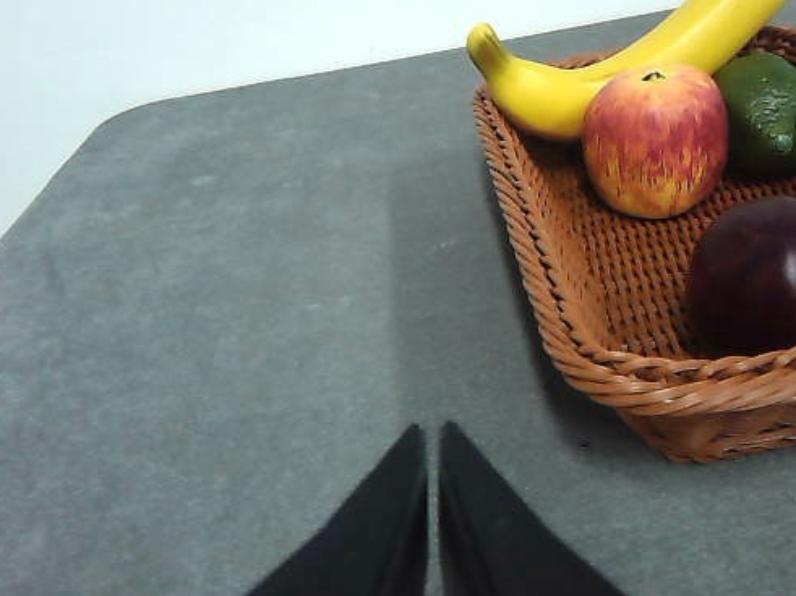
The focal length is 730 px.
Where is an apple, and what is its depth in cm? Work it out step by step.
Position in the image: (657, 140)
Edges: (646, 66), (666, 217)
Apparent span = √((666 − 646)² + (217 − 66)²) = 152 px
Actual span ≈ 7.4 cm
Distance = focal length × actual span / apparent span = 730 × 7.4 / 152 = 35.5 cm
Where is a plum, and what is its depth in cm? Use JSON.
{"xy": [782, 276], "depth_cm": 24.3}
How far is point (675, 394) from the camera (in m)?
0.21
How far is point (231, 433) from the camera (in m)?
0.31
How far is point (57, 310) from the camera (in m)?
0.42
